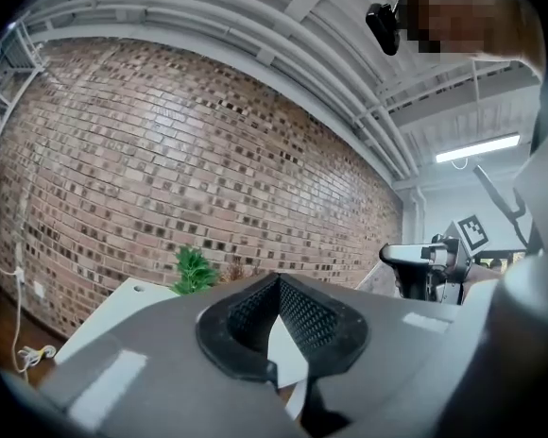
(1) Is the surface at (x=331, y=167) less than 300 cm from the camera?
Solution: Yes
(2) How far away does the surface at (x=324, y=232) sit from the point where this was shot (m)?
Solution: About 1.189 m
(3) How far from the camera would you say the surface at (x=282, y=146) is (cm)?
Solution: About 99.2 cm
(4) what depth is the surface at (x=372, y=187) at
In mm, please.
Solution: About 1690 mm
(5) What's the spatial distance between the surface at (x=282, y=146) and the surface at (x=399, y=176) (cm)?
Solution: About 258.5 cm
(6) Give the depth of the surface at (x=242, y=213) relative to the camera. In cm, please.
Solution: About 85.3 cm
